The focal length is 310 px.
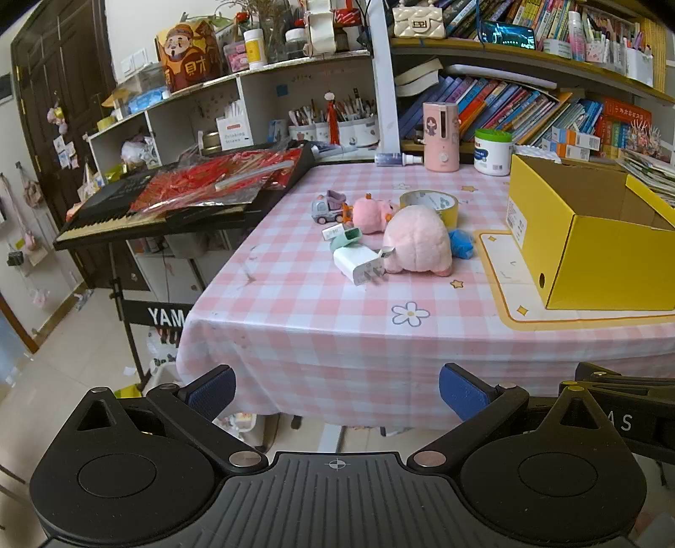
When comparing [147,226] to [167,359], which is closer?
[147,226]

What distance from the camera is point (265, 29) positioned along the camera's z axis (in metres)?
0.669

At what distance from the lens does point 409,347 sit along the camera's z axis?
1.020 ft

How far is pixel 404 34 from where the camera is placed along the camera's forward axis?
0.553 meters

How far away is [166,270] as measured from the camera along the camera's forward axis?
1256 millimetres

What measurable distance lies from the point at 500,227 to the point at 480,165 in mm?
287

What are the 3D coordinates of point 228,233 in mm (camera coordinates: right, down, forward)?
(-405, -213, 1098)

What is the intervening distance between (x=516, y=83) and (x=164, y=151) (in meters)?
1.166

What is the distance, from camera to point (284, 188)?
618 millimetres

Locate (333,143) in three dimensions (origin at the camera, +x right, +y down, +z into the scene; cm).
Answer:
(-1.5, -38.5, 75.7)

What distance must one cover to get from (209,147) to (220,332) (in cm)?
91.2

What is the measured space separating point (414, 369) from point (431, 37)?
0.730m

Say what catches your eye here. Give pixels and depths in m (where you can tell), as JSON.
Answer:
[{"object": "open yellow box", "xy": [591, 236], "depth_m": 0.233}, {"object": "big pink plush", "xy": [418, 240], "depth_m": 0.331}, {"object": "white charger", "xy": [357, 261], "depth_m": 0.365}, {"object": "tape roll", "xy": [435, 202]}, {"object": "smaller pink plush", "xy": [369, 213], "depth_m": 0.443}, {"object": "pink checked table", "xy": [295, 304], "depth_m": 0.363}]

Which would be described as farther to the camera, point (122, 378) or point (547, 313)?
point (122, 378)

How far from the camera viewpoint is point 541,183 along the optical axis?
0.984 ft

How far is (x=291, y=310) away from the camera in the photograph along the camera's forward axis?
1.164 feet

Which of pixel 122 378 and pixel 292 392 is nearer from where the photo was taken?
pixel 292 392

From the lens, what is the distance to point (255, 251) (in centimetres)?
47.3
